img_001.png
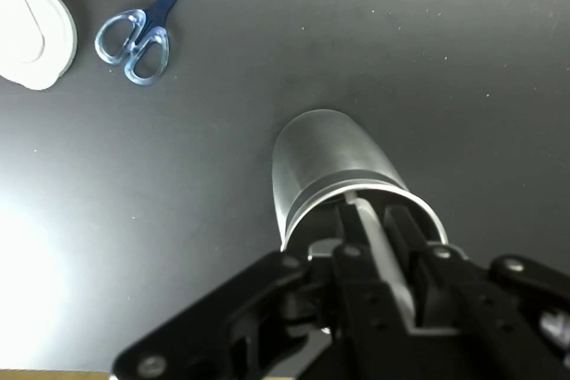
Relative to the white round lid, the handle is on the right in the image.
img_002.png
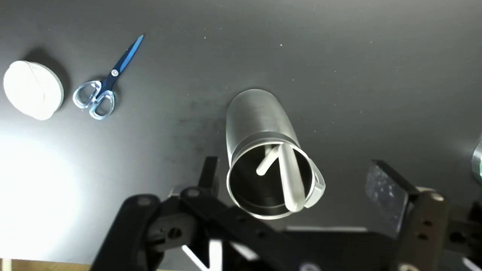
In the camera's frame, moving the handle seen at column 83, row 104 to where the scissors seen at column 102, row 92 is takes 4 cm to the right, 2 cm up and 1 cm back.
